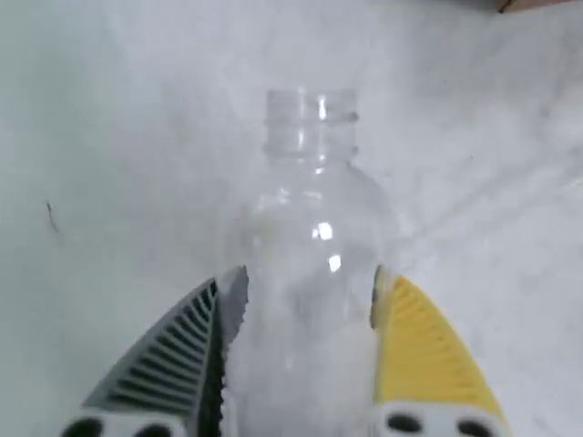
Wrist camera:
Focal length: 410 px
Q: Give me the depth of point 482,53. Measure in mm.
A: approx. 159 mm
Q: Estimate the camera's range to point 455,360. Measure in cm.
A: approx. 9.1 cm
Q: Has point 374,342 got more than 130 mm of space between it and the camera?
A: no
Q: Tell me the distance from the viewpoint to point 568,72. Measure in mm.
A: approx. 154 mm
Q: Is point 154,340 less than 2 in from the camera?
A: no
